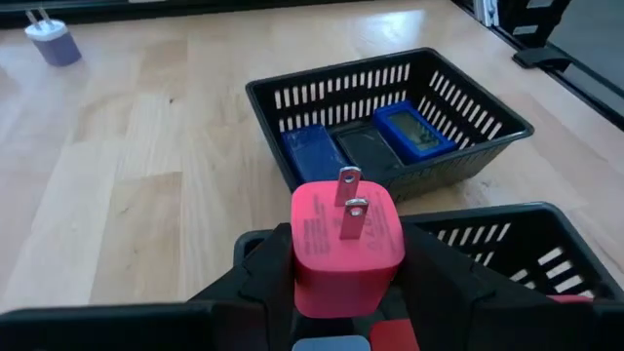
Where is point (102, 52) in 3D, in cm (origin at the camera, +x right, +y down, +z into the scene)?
(-23.5, -14.1, 34.7)

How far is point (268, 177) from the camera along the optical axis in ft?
0.76

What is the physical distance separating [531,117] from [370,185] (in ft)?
0.84

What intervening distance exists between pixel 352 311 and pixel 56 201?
0.728 feet

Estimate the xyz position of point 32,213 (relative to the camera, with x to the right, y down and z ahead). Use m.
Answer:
(-0.189, 0.023, 0.210)

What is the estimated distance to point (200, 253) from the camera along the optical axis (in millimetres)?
193

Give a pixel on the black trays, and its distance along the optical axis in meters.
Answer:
[450,169], 0.194 meters

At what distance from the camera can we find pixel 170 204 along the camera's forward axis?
0.22m

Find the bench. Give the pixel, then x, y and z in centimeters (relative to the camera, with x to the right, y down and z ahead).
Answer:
(118, 195), at (-13.8, 1.2, 22.0)

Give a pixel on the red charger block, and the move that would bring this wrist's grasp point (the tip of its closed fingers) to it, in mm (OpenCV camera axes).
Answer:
[347,248], offset (-1, 1, -20)

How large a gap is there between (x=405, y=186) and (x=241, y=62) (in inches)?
9.24

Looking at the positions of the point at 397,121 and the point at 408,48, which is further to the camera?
the point at 408,48

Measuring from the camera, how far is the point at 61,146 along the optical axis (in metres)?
0.25

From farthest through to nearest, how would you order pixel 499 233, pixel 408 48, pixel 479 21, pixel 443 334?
pixel 479 21
pixel 408 48
pixel 499 233
pixel 443 334

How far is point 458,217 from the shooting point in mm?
148

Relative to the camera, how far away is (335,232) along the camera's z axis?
0.09m

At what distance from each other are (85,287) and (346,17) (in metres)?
0.40

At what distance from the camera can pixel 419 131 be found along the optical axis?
9.79 inches

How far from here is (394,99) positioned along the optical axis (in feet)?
0.88

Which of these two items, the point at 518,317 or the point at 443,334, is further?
the point at 443,334
